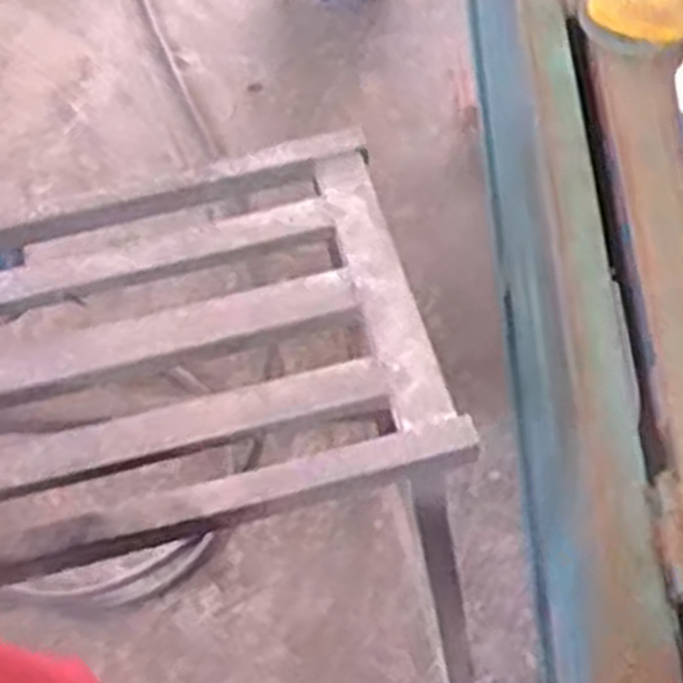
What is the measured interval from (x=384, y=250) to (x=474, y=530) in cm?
68.7

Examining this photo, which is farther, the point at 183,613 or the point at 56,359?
the point at 183,613

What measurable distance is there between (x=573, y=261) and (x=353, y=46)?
1262 mm

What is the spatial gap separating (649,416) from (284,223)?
383mm

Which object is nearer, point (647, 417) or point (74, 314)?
point (647, 417)

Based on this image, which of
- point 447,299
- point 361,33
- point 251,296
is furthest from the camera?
point 361,33

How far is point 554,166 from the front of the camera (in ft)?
3.43

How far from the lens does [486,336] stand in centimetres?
184.7

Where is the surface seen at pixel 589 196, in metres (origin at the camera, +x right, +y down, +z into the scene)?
(0.229, -0.134, 0.994)

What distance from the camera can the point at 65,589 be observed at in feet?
5.18

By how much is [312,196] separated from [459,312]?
870mm

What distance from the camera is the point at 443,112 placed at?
202.4 cm

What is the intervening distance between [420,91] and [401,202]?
0.788 feet

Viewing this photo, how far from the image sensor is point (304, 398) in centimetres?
90.9

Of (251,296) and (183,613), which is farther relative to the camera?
(183,613)

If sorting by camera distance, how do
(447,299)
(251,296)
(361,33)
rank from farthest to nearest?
(361,33) > (447,299) > (251,296)

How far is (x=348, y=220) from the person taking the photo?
1.02 metres

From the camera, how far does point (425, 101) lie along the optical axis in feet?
6.81

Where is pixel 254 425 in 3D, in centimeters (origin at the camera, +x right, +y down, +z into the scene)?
(-7.1, 6.8, 90.3)

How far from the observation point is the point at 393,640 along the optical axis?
4.980ft

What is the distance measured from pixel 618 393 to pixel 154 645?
3.005 ft

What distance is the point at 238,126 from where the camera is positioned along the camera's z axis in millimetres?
2072

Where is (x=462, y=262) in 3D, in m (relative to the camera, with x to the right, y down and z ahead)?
(0.215, -0.140, 1.930)
